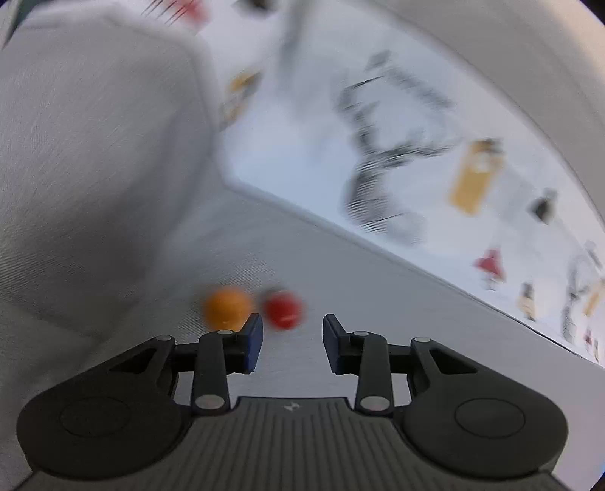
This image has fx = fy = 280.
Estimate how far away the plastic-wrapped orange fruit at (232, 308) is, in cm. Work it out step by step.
Real size ≈ 3.9 cm
Endpoints: (202, 307), (252, 309)
Apparent size = sqrt((252 - 202)^2 + (309 - 307)^2) = 50 px
Distance = focal length * real size / apparent size = 280 * 3.9 / 50 = 21.8 cm
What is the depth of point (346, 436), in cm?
4.9
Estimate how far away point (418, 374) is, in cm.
7.4
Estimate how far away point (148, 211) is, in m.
0.182
